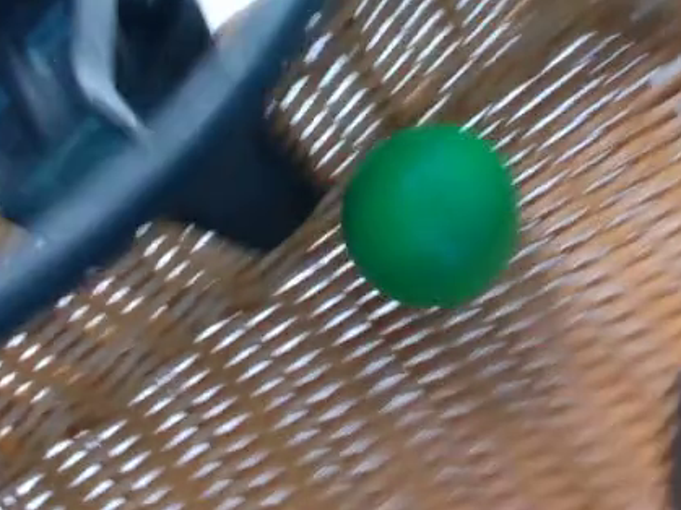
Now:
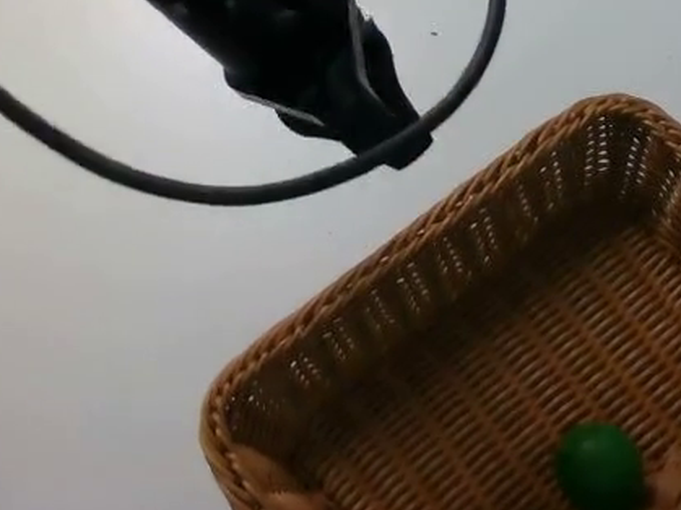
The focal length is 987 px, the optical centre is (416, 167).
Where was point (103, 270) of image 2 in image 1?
out of view
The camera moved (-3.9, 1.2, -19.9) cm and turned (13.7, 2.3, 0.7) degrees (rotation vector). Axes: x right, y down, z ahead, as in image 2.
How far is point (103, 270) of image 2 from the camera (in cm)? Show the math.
Same point in image 1: out of view, so can't triangulate
Depth ≈ 57.3 cm
